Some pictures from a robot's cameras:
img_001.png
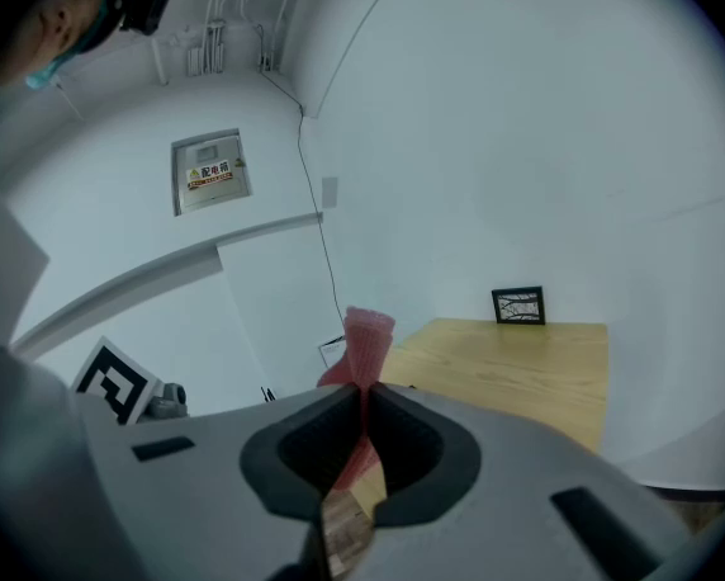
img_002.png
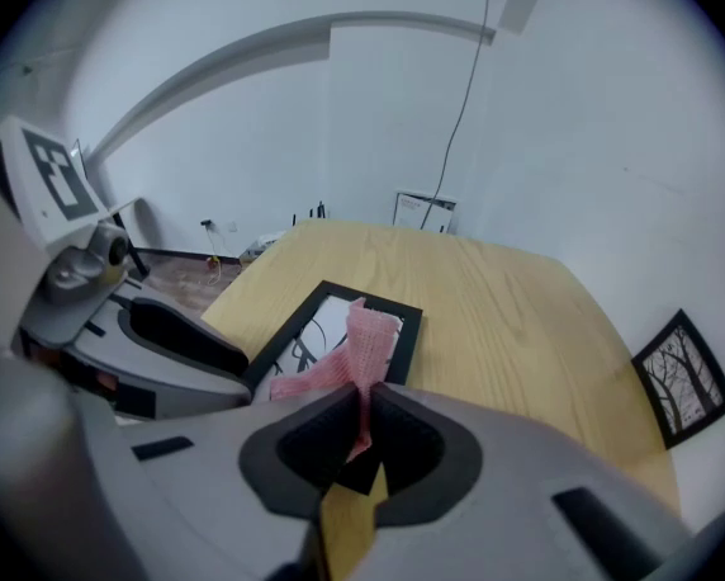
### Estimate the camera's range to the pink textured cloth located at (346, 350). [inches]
It's about 4.4 inches away.

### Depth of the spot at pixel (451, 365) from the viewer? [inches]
Looks like 6.0 inches.

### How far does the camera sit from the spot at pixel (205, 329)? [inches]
Approximately 4.8 inches.

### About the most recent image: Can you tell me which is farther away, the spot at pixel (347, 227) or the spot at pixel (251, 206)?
Probably the spot at pixel (251, 206).

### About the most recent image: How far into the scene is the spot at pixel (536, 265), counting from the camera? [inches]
About 11.5 inches from the camera.

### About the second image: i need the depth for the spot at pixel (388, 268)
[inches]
The spot at pixel (388, 268) sits about 10.1 inches away.

